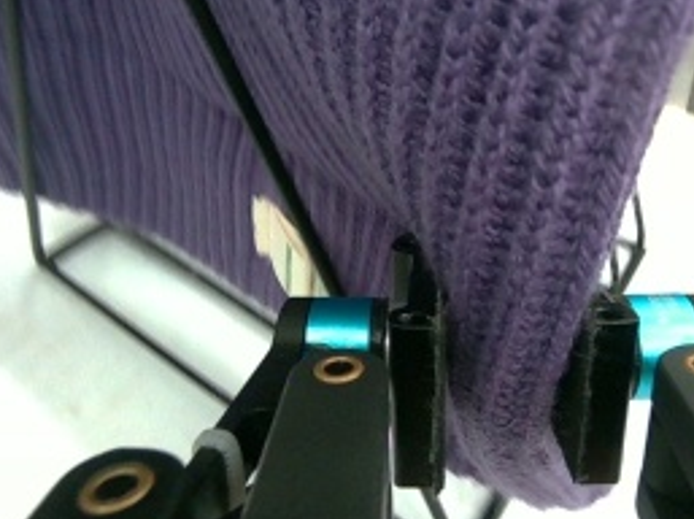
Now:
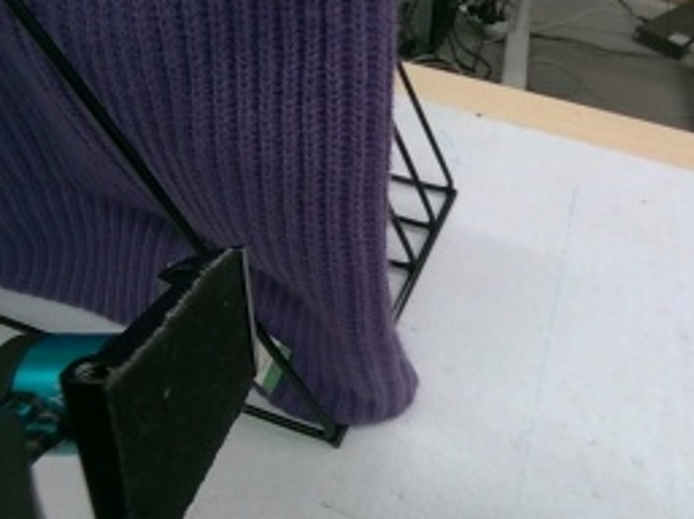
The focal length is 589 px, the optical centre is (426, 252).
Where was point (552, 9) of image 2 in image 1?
out of view
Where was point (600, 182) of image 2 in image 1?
out of view
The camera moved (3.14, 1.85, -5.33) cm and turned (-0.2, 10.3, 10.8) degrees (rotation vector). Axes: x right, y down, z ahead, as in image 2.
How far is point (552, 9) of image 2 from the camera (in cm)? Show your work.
In image 1: out of view, so can't triangulate
Estimated depth ≈ 214.0 cm
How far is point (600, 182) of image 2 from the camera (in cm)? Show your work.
In image 1: out of view, so can't triangulate
Estimated depth ≈ 35.0 cm
